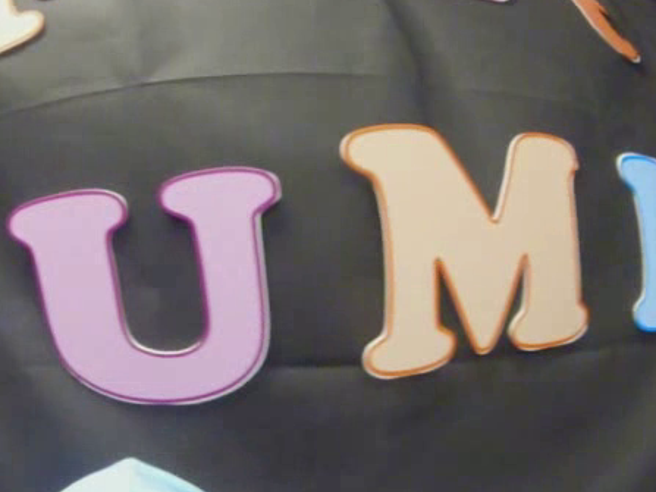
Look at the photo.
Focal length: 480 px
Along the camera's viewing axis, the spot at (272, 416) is 20.6 inches out.
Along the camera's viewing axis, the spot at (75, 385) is 19.6 inches out.
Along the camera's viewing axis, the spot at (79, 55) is 19.0 inches out.
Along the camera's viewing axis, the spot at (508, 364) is 21.9 inches out.
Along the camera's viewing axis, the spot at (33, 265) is 19.1 inches out.
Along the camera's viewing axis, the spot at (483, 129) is 21.4 inches out.
